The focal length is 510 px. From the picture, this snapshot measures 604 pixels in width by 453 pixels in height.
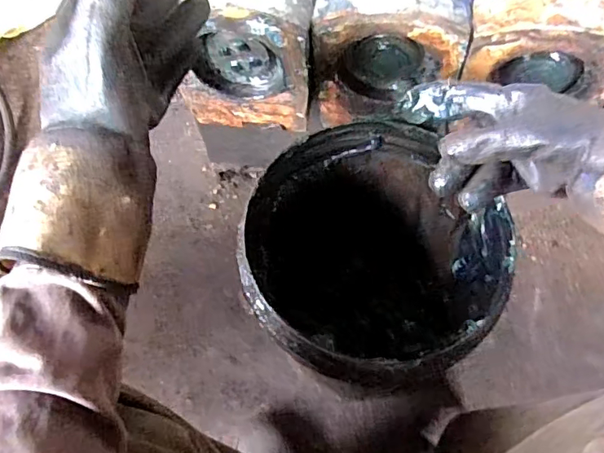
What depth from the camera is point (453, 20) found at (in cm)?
49.2

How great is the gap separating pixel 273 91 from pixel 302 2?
0.107 m

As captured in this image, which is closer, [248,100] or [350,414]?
[248,100]

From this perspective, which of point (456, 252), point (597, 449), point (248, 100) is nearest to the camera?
point (597, 449)

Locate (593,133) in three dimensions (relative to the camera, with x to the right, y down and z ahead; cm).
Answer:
(20.7, -6.6, 36.1)

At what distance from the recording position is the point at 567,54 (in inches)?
19.75

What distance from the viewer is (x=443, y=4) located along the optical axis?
49.9cm

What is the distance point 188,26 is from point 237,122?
0.237 meters

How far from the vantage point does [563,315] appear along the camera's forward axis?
87.0cm

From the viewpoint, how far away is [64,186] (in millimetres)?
279

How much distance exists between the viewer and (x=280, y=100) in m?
0.598

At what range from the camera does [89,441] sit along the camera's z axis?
0.280 metres

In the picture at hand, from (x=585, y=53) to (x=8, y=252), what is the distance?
1.672 ft

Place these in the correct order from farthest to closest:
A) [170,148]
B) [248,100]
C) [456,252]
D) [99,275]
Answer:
[170,148] > [456,252] > [248,100] > [99,275]

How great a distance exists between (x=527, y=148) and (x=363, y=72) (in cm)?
25.1

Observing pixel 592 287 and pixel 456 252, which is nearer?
pixel 456 252

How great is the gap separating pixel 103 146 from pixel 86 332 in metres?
0.106

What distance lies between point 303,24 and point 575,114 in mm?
265

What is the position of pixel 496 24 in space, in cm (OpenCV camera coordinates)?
(18.9, -19.6, 49.4)

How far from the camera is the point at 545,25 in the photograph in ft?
1.578

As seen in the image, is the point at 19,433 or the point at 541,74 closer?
the point at 19,433

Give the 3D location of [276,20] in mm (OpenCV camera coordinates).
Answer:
(-25, -200, 498)

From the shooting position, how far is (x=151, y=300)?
891 millimetres
